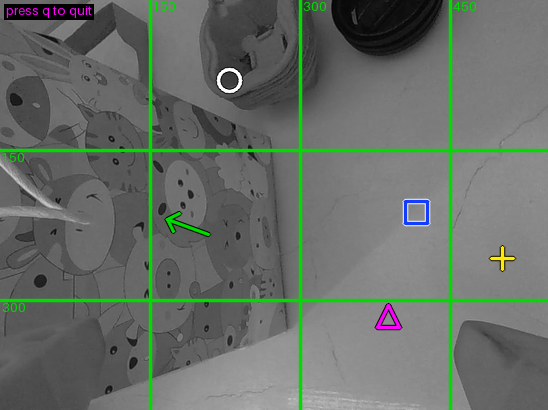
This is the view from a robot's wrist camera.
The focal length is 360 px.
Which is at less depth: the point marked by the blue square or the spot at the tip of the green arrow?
the spot at the tip of the green arrow

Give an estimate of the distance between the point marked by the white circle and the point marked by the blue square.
21.4 cm

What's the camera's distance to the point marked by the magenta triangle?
30.9 cm

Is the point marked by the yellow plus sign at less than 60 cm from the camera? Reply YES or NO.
YES

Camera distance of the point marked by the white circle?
34.9 cm

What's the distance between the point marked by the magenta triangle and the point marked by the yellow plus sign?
10.1 cm

